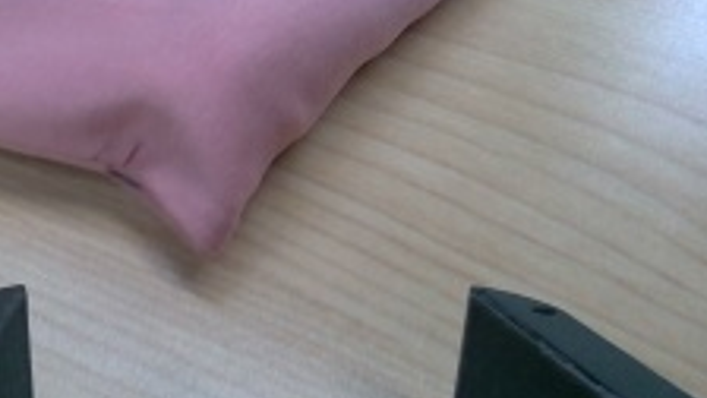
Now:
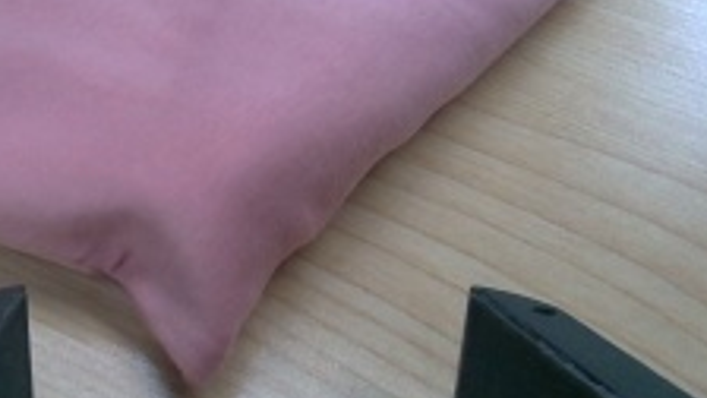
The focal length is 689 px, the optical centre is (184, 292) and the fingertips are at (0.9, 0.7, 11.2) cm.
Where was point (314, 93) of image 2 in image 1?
out of view
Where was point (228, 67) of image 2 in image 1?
out of view
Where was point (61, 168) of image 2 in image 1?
[71, 75]
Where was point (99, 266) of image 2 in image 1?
[112, 163]
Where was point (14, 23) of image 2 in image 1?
out of view
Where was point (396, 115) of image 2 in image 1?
[374, 19]
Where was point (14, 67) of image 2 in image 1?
out of view
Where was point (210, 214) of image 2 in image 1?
[215, 96]
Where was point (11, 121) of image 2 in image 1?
[21, 41]
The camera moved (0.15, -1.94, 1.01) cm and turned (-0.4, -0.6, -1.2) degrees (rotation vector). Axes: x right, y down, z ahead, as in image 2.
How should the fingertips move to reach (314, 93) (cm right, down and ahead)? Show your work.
In image 1: out of view, so can't triangulate
Depth by eye ≈ 12.7 cm
Right of the camera = (x − centre x) × depth / focal length = (314 − 184) × 12.7 / 689 = 2.4 cm
Down from the camera = (y − centre y) × depth / focal length = (93 − 292) × 12.7 / 689 = -3.7 cm
Offset = (right, down, depth) − fingertips = (2.4, -3.7, 12.7) − (0.9, 0.7, 11.2) = (1.5, -4.4, 1.5) cm
Between the fingers? no
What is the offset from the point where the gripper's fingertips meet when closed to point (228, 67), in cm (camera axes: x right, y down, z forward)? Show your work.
In image 1: out of view, so can't triangulate
Depth by eye ≈ 13.2 cm
Right of the camera = (x − centre x) × depth / focal length = (228 − 184) × 13.2 / 689 = 0.8 cm
Down from the camera = (y − centre y) × depth / focal length = (67 − 292) × 13.2 / 689 = -4.3 cm
Offset = (right, down, depth) − fingertips = (0.8, -4.3, 13.2) − (0.9, 0.7, 11.2) = (-0.1, -5.0, 2.0) cm
Between the fingers? no
